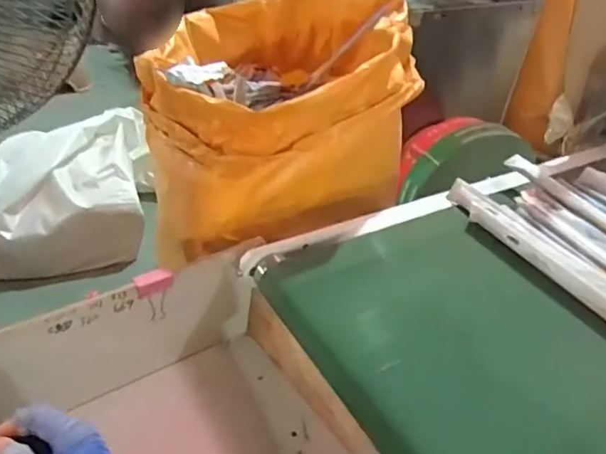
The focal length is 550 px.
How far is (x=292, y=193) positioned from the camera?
0.718 metres

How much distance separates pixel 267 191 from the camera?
2.239 ft

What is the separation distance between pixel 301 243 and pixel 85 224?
3.157 ft

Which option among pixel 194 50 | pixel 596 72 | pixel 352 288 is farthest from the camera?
pixel 194 50

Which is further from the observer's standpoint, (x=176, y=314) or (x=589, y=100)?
(x=589, y=100)

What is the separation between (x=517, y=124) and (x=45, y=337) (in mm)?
1578

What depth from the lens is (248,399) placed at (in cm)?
63.2

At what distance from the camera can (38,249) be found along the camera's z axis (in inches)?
54.15

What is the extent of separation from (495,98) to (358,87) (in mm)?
1711

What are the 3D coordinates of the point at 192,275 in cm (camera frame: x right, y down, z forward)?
(-12.3, 5.3, 60.8)

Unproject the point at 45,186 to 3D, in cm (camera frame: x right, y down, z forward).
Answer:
(-69.2, -11.0, 145.4)

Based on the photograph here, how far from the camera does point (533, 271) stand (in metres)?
0.624

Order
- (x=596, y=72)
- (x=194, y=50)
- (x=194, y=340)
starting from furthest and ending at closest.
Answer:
(x=194, y=50) → (x=596, y=72) → (x=194, y=340)

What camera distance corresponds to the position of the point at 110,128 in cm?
159.6

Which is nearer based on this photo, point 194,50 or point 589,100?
point 589,100

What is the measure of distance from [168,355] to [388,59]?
17.18 inches

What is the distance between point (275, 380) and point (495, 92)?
1.816 meters

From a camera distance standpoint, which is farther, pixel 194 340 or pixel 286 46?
pixel 286 46

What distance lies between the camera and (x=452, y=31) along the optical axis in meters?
2.003

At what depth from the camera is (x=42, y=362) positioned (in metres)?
0.542

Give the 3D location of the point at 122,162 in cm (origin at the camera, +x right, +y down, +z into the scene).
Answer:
(-51.7, -18.4, 155.4)

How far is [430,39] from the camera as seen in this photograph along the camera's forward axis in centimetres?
202.7

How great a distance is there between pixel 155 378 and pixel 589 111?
0.729 meters
